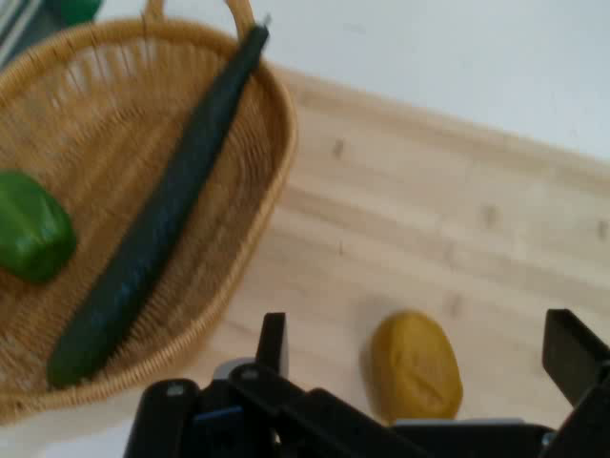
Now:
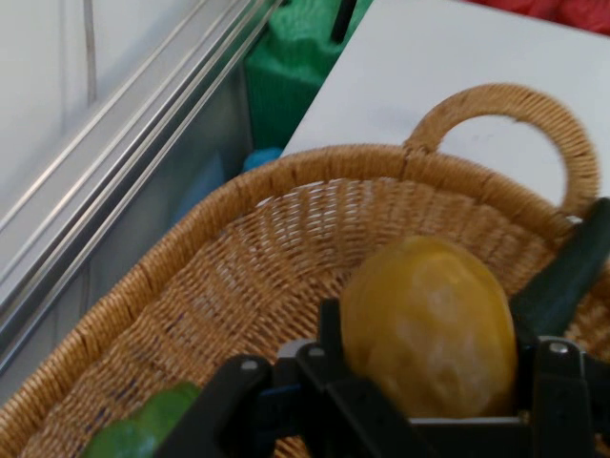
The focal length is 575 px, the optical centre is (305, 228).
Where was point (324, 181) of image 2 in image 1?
[93, 47]
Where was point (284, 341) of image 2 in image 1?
[86, 158]
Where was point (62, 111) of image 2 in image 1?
out of view
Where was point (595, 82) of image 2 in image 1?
out of view
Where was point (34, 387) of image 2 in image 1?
out of view
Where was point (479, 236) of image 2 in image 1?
[206, 71]
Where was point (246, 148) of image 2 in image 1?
hidden
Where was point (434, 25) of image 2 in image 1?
out of view
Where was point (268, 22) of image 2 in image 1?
out of view
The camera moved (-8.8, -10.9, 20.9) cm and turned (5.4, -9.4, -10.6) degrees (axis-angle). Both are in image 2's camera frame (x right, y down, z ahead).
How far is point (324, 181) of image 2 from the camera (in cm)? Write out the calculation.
Match in image 1: (93, 47)
Lens distortion: small
Corrected for the turn = (93, 47) rotated by (-5.4, 9.4, 10.6) degrees = (228, 86)
Disparity in x = 228 - 324 = -96 px
Pixels from centre = 228 - 305 = -77 px
Depth = (focal length × move right - pixels from centre × move ahead) / disparity = (575 × (-8.8) - (-77) × 20.9) / (-96) = (-5060 - (-1609.3)) / (-96) = -3450.7 / (-96) = 35.9 cm
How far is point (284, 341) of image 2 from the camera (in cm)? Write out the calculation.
Match in image 1: (86, 158)
Lens distortion: small
Corrected for the turn = (86, 158) rotated by (-5.4, 9.4, 10.6) degrees = (200, 186)
Disparity in y = 186 - 341 = -155 px
Pixels from centre = 186 - 228 = -42 px
Depth = (focal length × move down - pixels from centre × move ahead) / disparity = (575 × (-10.9) - (-42) × 20.9) / (-155) = (-6267.5 - (-877.8)) / (-155) = -5389.7 / (-155) = 34.8 cm
